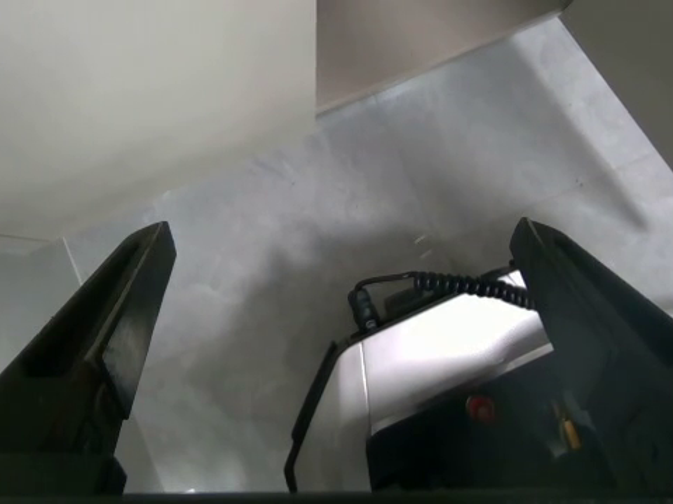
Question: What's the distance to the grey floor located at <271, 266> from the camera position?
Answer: 700 mm

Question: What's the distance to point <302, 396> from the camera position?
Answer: 705 mm

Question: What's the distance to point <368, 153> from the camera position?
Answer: 709 mm

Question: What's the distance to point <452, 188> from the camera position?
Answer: 716 mm

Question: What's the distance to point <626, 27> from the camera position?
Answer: 547 mm

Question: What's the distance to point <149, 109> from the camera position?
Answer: 372 mm

